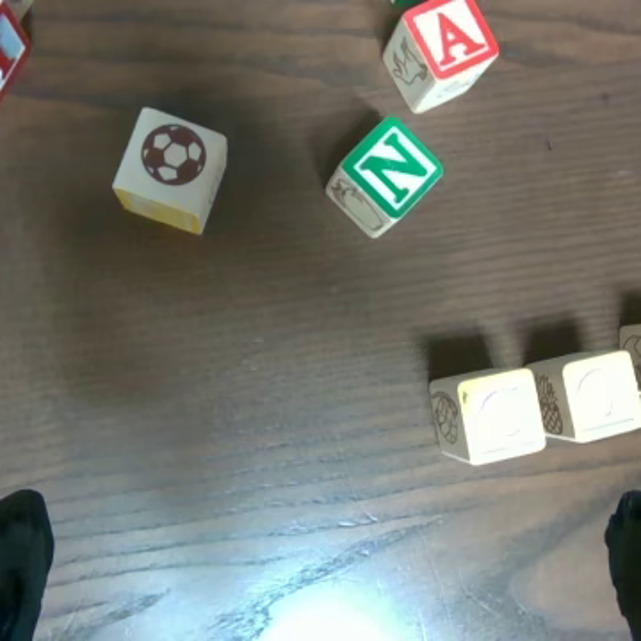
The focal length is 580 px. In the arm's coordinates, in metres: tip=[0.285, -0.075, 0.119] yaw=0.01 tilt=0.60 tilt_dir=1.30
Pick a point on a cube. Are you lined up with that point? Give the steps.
Cube: pixel (389, 170)
Going straight down, the gripper lands at: (257, 449)
Error right in the image ≈ 0.042 m
Error up in the image ≈ 0.101 m
Image right, in the arm's axes = (cos(yaw), sin(yaw)) = (cos(0.01), sin(0.01)) = (1.000, 0.010)
Image up, in the arm's axes = (-sin(yaw), cos(yaw)) = (-0.010, 1.000)
Move = error right · image right + error up · image up = 0.042 · (1.000, 0.010) + 0.101 · (-0.010, 1.000) = (0.041, 0.101) m
New position = tip + move = (0.285, -0.075) + (0.041, 0.101) = (0.326, 0.026) m
Length of the move = √(0.041² + 0.101²) = 0.109 m
Lined up (within 0.02 m)? 0.109 ≥ 0.02, so no
